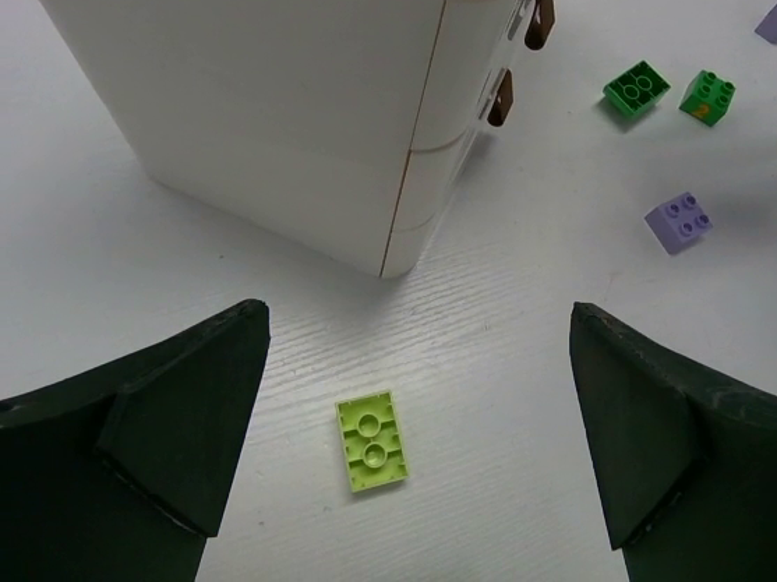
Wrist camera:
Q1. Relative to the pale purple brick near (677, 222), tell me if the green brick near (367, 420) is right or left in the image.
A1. left

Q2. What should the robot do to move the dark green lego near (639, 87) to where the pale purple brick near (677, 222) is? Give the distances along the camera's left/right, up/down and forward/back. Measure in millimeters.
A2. 12 right; 108 down; 39 back

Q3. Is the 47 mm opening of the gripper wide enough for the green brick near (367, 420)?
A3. yes

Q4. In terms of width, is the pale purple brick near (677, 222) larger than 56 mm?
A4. no

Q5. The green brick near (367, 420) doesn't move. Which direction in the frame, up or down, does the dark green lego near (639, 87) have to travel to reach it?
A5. down

